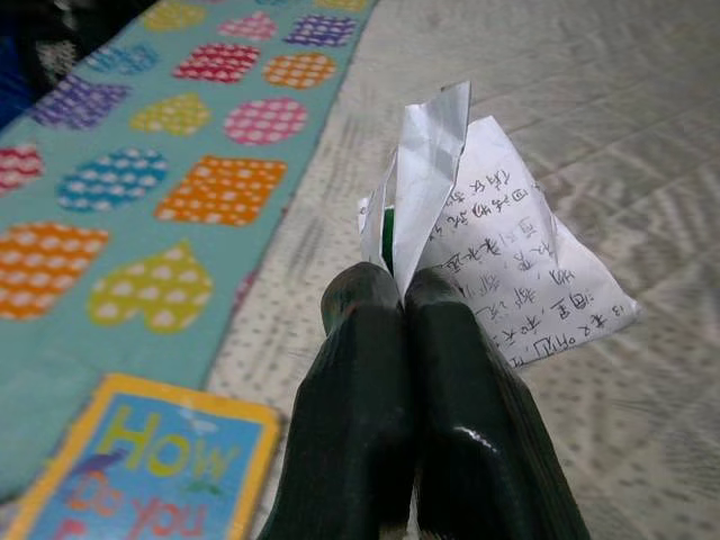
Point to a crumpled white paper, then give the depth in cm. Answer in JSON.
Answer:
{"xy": [484, 235], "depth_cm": 11.6}

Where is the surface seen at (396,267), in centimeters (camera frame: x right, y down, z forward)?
(0.7, 0.0, 9.2)

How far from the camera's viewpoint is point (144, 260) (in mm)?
512

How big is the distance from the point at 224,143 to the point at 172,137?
3.30 inches

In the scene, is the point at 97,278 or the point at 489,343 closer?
the point at 489,343

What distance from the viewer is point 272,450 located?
36.1 centimetres

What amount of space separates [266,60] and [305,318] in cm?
59.4

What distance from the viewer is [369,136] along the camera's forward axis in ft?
2.20

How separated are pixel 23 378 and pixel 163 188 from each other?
0.932 ft

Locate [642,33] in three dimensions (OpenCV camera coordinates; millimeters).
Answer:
(565, -467, 910)

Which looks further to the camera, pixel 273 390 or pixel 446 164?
pixel 273 390

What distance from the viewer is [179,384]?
1.328 ft

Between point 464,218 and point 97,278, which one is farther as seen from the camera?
point 97,278

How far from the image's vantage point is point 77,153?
66.0cm

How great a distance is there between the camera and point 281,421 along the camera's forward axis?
15.01 inches

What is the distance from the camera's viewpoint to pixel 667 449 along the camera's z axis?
0.36 m

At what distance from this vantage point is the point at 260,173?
24.36 inches

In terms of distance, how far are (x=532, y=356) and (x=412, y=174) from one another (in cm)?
5.8
